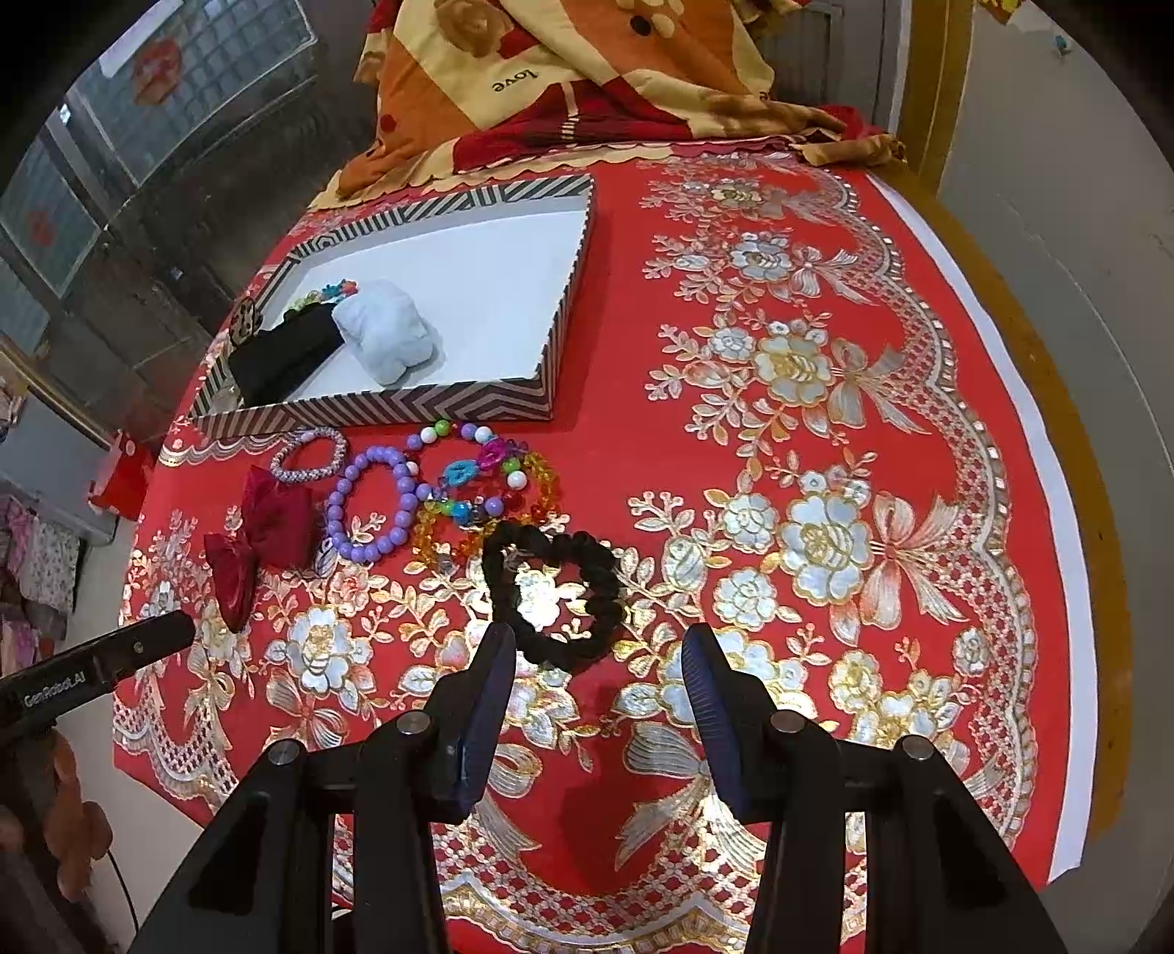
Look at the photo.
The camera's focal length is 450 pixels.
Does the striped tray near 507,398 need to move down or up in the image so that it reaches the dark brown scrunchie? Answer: down
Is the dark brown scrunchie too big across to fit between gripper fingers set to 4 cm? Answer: yes
